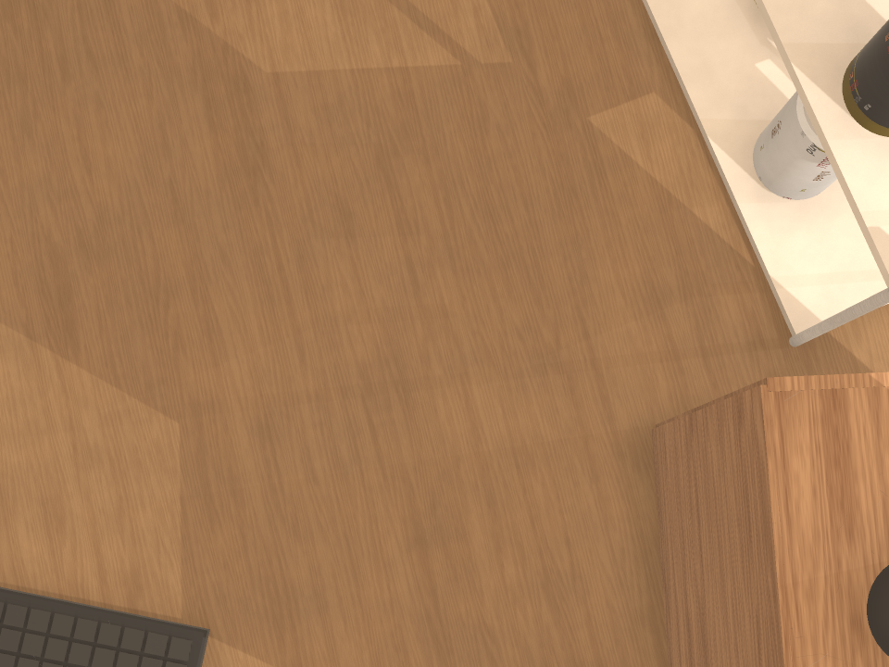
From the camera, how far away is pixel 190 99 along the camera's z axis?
1026mm

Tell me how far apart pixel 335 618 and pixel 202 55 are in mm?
489

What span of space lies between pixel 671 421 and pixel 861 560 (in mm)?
290

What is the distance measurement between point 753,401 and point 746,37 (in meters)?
0.471

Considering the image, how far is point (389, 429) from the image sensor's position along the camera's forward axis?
0.984m

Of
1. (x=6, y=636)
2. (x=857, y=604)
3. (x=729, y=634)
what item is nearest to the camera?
(x=857, y=604)

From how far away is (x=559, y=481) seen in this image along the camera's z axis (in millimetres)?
978

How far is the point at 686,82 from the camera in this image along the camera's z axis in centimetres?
101.8

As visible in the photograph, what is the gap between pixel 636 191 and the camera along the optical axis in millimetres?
1014

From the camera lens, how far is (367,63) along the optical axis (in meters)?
1.031

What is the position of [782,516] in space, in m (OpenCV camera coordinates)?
(0.180, 0.097, 0.637)

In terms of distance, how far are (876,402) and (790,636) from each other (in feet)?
0.439

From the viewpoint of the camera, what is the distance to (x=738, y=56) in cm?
102.1

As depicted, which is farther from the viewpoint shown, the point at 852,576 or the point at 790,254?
the point at 790,254

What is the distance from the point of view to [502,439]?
3.223ft

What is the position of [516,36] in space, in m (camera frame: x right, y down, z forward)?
(0.062, -0.257, 1.035)

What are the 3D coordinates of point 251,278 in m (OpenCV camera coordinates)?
(-0.162, -0.046, 1.002)

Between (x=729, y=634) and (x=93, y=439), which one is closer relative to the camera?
(x=729, y=634)

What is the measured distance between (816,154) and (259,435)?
19.25 inches

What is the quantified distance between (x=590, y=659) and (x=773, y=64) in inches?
20.50

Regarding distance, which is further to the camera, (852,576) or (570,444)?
(570,444)

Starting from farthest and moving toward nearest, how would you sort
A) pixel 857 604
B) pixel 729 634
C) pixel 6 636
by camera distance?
pixel 6 636
pixel 729 634
pixel 857 604

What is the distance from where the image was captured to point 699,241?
3.307 ft
